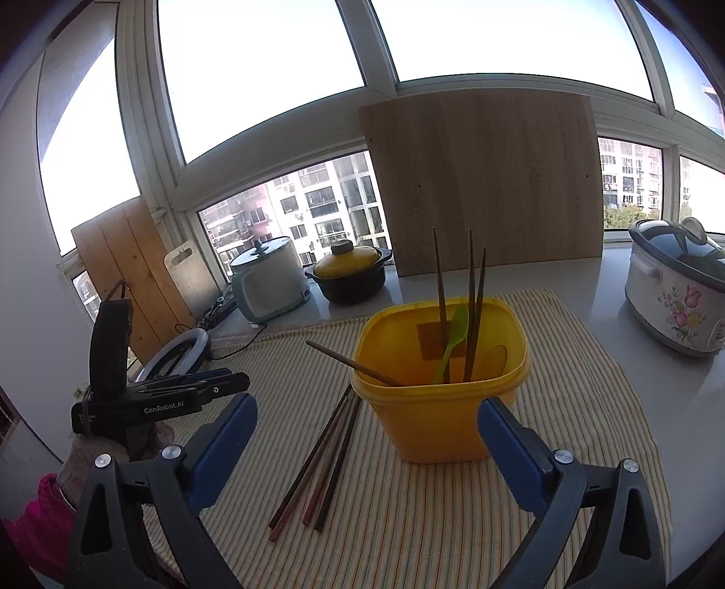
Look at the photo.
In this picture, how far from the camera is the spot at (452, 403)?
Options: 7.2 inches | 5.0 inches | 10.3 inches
7.2 inches
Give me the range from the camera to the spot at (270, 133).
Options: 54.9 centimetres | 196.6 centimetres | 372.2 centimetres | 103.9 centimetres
54.9 centimetres
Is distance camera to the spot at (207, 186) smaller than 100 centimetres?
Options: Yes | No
Yes
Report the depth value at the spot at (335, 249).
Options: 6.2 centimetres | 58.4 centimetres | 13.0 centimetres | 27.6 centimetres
58.4 centimetres
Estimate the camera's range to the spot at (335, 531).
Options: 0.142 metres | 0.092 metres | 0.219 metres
0.219 metres
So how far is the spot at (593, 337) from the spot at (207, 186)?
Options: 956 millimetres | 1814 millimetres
956 millimetres
